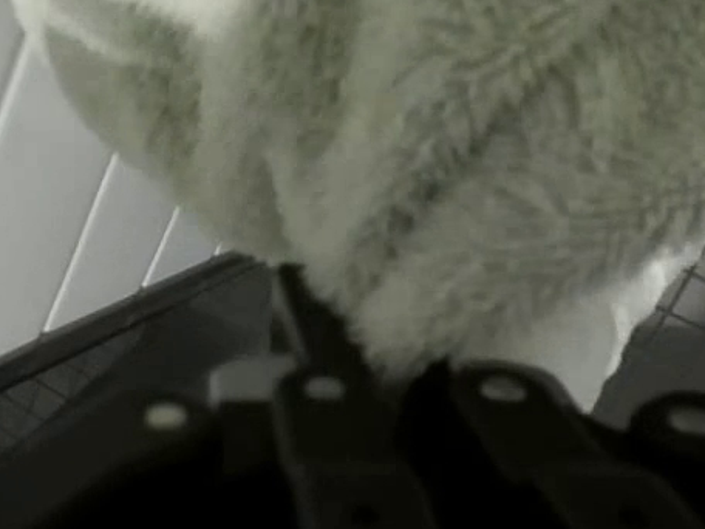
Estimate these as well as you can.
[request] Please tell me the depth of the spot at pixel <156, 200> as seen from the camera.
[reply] approx. 384 mm
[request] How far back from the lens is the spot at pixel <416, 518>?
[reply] approx. 101 mm
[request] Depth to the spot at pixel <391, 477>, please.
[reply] approx. 107 mm
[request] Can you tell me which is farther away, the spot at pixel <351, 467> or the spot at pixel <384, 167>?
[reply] the spot at pixel <384, 167>
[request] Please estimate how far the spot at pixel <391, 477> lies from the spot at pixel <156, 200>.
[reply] approx. 288 mm
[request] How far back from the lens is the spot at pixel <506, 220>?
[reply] approx. 141 mm
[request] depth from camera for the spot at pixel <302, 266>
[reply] approx. 154 mm
